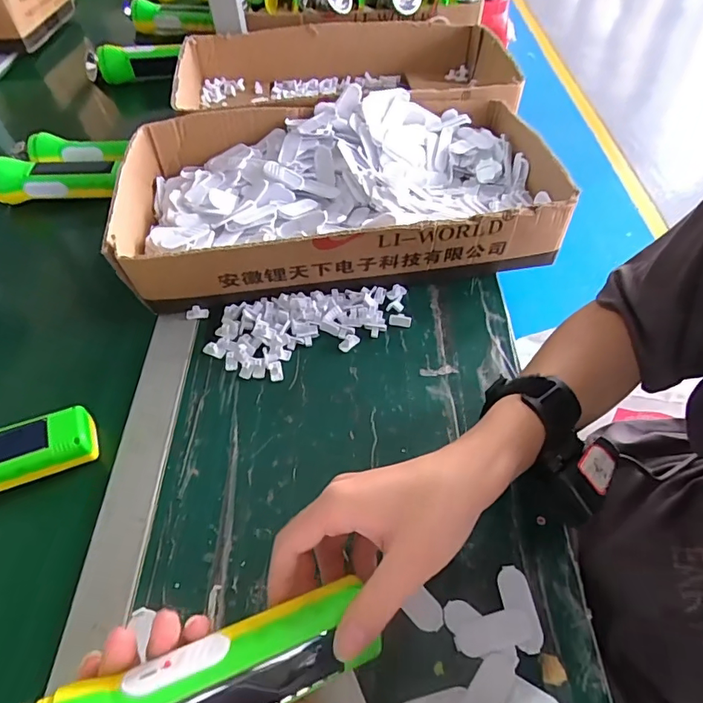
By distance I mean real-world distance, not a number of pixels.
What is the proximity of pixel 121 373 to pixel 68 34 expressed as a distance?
0.700m

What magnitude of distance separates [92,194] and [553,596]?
634 mm

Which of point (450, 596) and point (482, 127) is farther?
point (482, 127)

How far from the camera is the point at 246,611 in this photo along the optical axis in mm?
315

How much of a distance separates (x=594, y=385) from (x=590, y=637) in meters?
0.172

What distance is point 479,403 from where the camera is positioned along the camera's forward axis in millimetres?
409

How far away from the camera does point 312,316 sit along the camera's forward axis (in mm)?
455

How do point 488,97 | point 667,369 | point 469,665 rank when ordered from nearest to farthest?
point 469,665
point 667,369
point 488,97

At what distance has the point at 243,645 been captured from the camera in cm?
23.9

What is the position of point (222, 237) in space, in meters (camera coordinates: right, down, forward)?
(-0.124, -0.110, 0.469)

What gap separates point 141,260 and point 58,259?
27.70 inches

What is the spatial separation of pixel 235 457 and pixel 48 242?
2.613 ft

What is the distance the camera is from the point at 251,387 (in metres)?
0.421

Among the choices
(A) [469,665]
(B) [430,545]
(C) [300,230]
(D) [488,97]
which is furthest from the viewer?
(D) [488,97]

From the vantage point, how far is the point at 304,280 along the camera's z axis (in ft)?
1.497

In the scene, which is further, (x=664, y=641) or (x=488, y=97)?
(x=488, y=97)

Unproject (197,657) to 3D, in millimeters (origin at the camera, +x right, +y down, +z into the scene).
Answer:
(-74, 148, 232)

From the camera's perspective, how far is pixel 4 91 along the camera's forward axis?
883mm

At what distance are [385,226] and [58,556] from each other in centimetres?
75.0

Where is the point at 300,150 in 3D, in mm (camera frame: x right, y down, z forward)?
(-55, -220, 531)

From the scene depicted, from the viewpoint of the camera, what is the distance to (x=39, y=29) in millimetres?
879

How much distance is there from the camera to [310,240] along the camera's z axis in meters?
0.415

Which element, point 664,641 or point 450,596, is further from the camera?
point 664,641
